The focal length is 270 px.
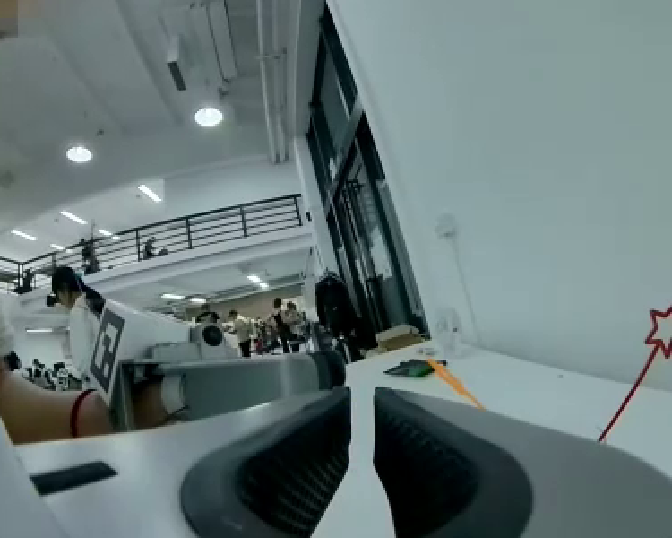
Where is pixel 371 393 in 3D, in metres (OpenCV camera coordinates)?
(0.107, 0.390, 0.802)

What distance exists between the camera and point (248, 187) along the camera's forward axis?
607.6 centimetres

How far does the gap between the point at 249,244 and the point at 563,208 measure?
18.956 ft

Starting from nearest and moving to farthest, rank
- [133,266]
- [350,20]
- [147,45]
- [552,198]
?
1. [552,198]
2. [350,20]
3. [147,45]
4. [133,266]

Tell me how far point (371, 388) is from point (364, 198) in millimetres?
2454

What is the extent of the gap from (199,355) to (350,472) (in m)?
0.387

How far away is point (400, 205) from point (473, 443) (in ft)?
4.762

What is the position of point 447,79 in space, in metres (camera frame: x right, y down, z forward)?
(0.401, -0.701, 0.819)

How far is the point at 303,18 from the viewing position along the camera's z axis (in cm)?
278.7

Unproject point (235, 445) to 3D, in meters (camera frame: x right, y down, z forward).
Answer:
(-0.029, 0.050, 0.069)

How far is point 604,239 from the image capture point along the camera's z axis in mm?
443

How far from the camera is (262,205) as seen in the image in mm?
6028

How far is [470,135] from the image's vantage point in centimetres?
80.1

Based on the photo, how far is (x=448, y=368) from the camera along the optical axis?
2.694 ft

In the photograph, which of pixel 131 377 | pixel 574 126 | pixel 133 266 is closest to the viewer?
pixel 131 377

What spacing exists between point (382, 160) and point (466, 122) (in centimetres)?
71.6

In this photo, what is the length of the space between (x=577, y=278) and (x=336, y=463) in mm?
761

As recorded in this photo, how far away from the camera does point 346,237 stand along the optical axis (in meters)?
4.077

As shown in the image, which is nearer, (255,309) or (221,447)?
(221,447)

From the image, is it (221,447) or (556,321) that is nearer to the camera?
(221,447)

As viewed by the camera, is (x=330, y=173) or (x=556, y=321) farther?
(x=330, y=173)

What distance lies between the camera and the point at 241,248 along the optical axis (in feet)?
18.869

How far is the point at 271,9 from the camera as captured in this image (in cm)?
275.2
